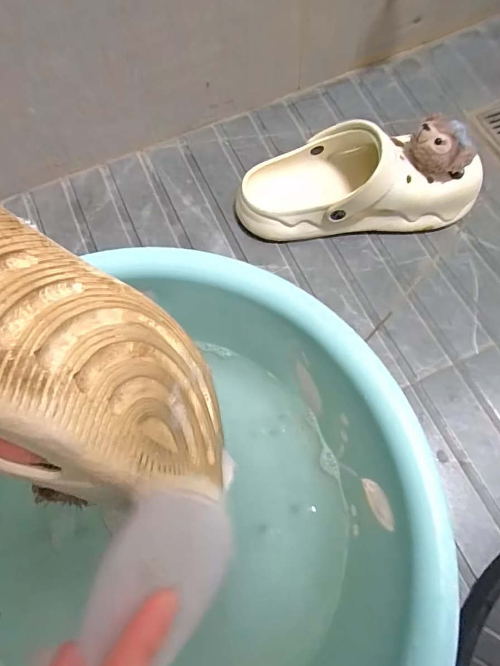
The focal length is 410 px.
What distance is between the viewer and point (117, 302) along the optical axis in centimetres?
22.0

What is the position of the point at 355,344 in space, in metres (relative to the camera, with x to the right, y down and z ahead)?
(0.071, 0.008, 0.275)

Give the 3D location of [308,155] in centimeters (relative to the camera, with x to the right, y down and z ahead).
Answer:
(6.7, -20.1, 46.6)

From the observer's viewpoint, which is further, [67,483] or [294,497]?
[294,497]

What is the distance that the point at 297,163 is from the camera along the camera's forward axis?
468mm

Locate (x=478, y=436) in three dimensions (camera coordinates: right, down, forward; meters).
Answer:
(0.215, 0.097, 0.386)

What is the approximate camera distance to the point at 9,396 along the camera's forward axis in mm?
145

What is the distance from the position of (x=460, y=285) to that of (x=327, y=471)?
0.840ft

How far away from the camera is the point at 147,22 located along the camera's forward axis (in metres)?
0.399

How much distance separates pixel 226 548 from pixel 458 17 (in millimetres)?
676

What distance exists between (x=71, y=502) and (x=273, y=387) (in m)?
0.192

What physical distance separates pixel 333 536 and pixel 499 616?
13.5 cm

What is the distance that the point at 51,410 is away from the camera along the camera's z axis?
157 mm

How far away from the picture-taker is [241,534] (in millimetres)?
368

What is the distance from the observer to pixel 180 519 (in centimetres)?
17.0

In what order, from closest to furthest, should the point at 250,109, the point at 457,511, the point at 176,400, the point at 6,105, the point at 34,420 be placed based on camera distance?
the point at 34,420 → the point at 176,400 → the point at 457,511 → the point at 6,105 → the point at 250,109

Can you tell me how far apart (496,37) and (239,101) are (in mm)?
363

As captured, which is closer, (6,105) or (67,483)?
(67,483)

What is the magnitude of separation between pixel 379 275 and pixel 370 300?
0.103ft

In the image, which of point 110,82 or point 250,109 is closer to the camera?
point 110,82

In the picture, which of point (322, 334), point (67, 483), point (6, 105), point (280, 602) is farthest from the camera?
point (6, 105)

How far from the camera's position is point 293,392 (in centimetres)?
37.0

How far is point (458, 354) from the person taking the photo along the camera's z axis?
0.417 metres
